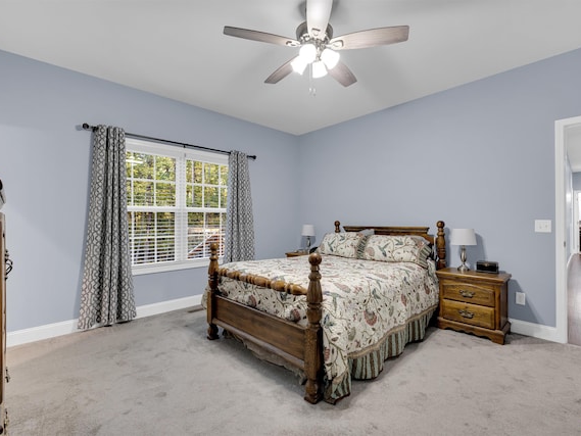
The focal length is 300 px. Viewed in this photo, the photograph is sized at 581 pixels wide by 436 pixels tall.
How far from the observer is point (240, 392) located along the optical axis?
2.11 meters

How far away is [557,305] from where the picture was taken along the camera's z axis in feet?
9.30

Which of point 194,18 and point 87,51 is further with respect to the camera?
point 87,51

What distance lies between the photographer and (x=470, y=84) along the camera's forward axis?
3402 millimetres

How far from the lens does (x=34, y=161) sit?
10.1 ft

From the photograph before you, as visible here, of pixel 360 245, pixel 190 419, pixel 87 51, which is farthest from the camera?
pixel 360 245

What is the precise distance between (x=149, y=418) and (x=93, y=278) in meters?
1.94

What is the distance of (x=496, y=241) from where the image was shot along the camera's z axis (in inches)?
127

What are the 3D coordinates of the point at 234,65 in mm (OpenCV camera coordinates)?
(-568, -1556, 3113)

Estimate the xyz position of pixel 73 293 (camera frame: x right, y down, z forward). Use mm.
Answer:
(-2289, 797, 3273)

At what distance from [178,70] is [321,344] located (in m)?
3.04

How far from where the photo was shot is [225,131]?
4.54 meters

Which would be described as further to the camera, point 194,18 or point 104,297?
point 104,297

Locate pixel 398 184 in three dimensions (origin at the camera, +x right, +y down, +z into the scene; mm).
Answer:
(1486, -461, 4085)

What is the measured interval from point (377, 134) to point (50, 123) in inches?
153

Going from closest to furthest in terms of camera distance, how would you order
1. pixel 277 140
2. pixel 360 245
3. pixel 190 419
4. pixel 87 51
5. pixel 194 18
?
1. pixel 190 419
2. pixel 194 18
3. pixel 87 51
4. pixel 360 245
5. pixel 277 140

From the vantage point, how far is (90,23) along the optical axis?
2529mm

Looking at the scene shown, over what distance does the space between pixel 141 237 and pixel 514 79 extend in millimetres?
4575

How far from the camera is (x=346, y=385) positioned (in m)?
2.02

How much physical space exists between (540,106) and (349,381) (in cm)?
319

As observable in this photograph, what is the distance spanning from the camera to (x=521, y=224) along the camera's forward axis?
306 centimetres

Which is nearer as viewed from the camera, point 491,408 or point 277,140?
point 491,408

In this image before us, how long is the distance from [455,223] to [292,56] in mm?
2609
